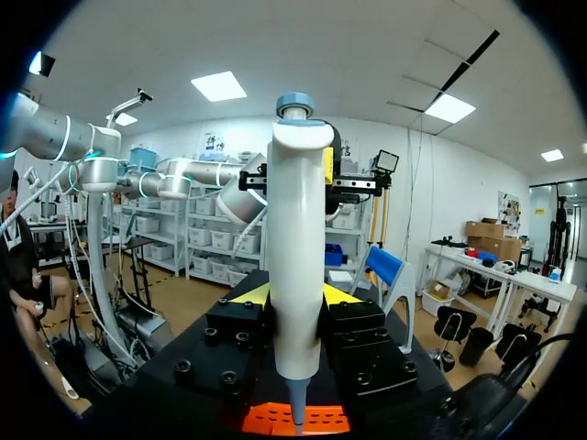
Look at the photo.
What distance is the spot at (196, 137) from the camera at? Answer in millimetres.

2923 millimetres

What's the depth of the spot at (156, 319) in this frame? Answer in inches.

35.1 inches

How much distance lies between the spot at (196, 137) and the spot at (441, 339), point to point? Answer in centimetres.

449.1 centimetres

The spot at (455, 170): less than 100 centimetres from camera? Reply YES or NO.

NO

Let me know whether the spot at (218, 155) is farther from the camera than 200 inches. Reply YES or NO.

NO

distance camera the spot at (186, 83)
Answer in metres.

1.767 metres

